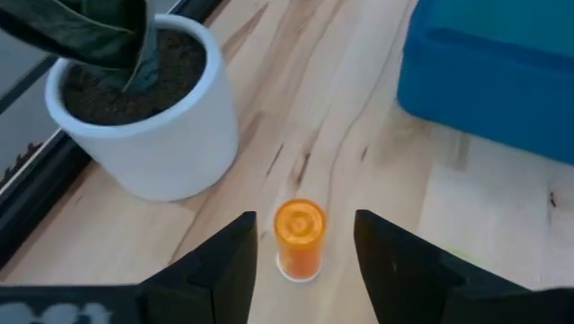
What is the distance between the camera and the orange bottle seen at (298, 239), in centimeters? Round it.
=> 14 centimeters
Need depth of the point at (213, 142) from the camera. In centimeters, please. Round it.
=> 19 centimeters
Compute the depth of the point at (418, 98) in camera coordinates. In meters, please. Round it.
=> 0.22 meters
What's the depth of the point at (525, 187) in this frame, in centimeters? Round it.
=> 21 centimeters
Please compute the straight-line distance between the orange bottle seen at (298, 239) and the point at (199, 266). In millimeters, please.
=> 73 millimeters
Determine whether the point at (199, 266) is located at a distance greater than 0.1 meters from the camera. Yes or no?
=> no
